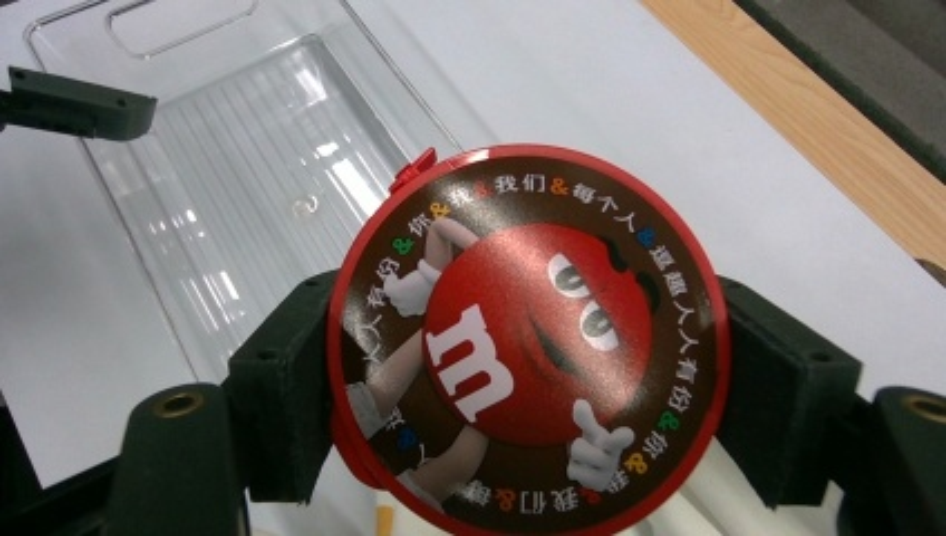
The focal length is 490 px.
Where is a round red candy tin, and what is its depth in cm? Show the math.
Location: (529, 329)
Endpoints: (329, 339), (728, 339)
Size in pixels = 728 - 329 = 399 px
Actual size ≈ 5.8 cm
Depth = focal length × actual size / size in pixels = 490 × 5.8 / 399 = 7.1 cm
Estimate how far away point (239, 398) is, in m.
0.06
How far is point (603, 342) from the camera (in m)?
0.07
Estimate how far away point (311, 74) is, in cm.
34.5
